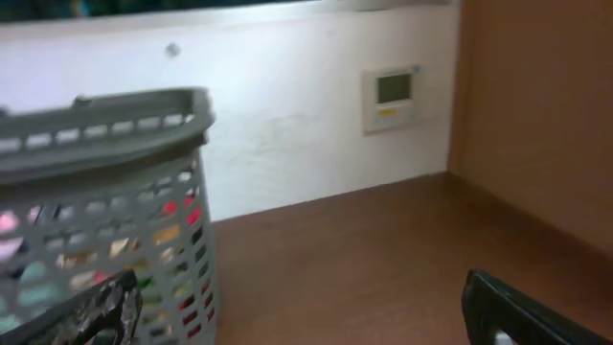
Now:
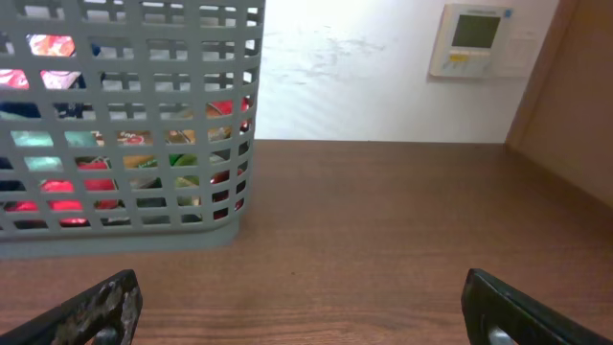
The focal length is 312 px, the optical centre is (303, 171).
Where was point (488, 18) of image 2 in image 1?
[401, 76]
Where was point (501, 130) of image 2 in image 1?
[440, 160]
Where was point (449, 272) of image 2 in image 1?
[410, 330]
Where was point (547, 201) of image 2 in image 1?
[486, 228]
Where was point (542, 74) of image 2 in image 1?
[459, 110]
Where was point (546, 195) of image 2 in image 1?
[485, 222]
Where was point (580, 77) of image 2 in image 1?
[488, 111]
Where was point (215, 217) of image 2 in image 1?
[189, 335]
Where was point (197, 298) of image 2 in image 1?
out of view
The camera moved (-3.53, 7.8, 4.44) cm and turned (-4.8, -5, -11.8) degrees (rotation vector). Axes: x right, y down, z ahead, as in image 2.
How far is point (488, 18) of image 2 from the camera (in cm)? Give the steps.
Match in image 1: (401, 76)
Lens distortion: small
Corrected for the turn = (401, 76) rotated by (4.8, 5, 11.8) degrees = (456, 70)
Disparity in y = 70 − 18 = 52 px
Pixels from centre = 70 − 171 = -101 px
Depth = (focal length × move down − pixels from centre × move ahead) / disparity = (312 × 7.8 − (-101) × 4.44) / 52 = (2433.6 − (-448.44)) / 52 = 2882.04 / 52 = 55.4 cm
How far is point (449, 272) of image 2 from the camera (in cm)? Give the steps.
Match in image 1: (410, 330)
Lens distortion: small
Corrected for the turn = (410, 330) rotated by (4.8, 5, 11.8) degrees = (404, 323)
Disparity in y = 323 − 272 = 51 px
Pixels from centre = 323 − 171 = 152 px
Depth = (focal length × move down − pixels from centre × move ahead) / disparity = (312 × 7.8 − 152 × 4.44) / 51 = (2433.6 − 674.88) / 51 = 1758.72 / 51 = 34.5 cm
